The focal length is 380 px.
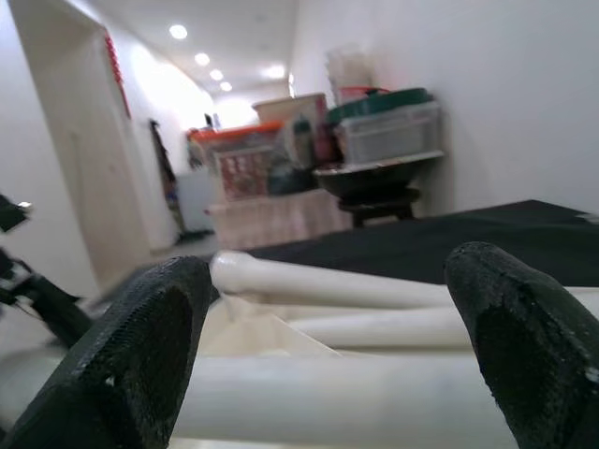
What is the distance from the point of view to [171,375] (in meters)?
0.075

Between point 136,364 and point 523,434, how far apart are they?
2.89 inches

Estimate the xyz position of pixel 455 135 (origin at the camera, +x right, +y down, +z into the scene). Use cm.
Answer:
(39.4, -20.8, 93.9)

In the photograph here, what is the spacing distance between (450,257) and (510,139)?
0.850 meters

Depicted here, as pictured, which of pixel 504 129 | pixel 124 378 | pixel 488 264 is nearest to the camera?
pixel 124 378

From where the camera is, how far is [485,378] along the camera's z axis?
0.083 meters

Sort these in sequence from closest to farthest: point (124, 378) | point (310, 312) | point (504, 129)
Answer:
1. point (124, 378)
2. point (310, 312)
3. point (504, 129)

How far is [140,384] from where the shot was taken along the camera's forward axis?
0.065 metres

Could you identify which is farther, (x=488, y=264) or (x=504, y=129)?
(x=504, y=129)

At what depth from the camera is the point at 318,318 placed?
332mm

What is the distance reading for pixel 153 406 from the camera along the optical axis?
6.8cm

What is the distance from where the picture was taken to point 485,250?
89 mm

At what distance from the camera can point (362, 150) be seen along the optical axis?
99.2cm

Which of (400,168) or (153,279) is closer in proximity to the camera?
(153,279)

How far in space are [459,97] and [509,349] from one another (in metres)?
0.948

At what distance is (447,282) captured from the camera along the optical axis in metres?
0.100

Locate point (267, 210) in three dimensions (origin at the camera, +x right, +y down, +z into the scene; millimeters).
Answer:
(-112, -26, 1289)

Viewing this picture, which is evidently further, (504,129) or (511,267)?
(504,129)

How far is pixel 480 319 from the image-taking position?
8.3 cm

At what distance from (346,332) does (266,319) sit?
0.089 m

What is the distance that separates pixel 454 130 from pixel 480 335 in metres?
0.958

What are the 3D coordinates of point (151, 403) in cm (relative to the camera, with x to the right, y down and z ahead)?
(-2.7, 3.4, 6.7)

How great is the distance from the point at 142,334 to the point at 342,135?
40.29 inches
